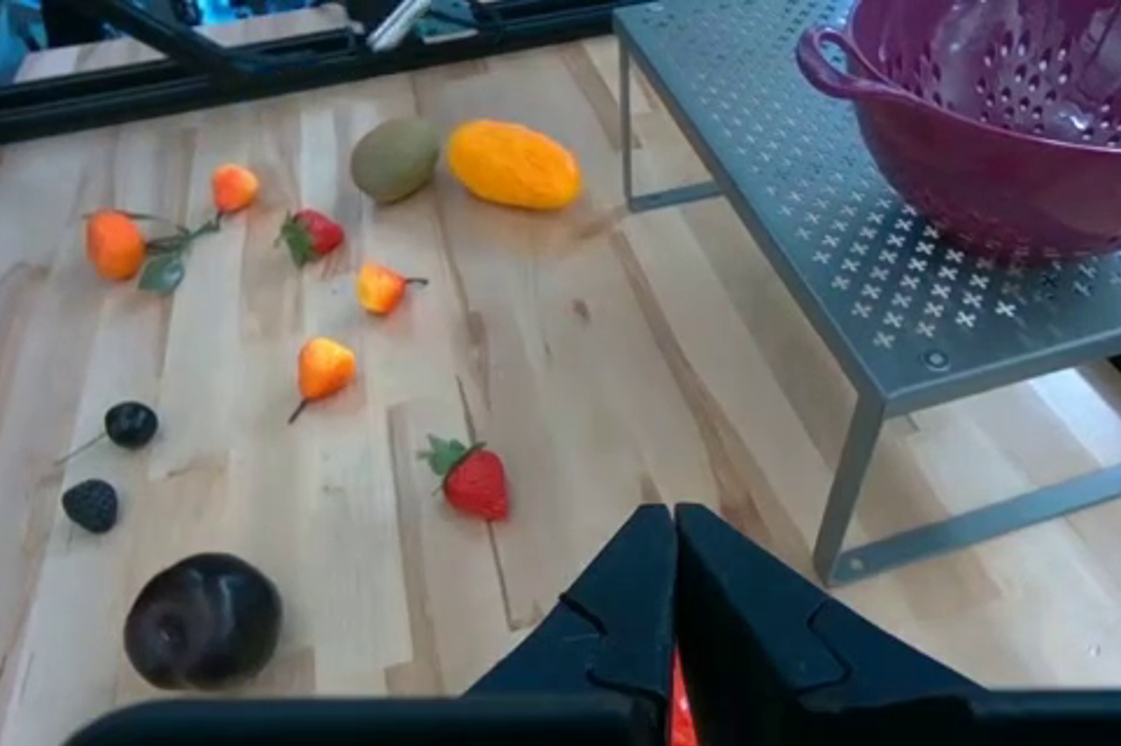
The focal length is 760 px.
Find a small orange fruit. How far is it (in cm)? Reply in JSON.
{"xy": [113, 234], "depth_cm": 49.8}
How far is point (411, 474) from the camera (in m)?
0.41
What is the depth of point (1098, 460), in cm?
38.8
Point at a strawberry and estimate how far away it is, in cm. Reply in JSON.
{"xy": [469, 467], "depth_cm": 37.7}
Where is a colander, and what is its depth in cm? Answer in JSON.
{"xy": [1075, 120], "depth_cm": 30.3}
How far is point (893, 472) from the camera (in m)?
0.39
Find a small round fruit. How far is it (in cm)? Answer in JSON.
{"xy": [206, 609], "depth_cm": 30.6}
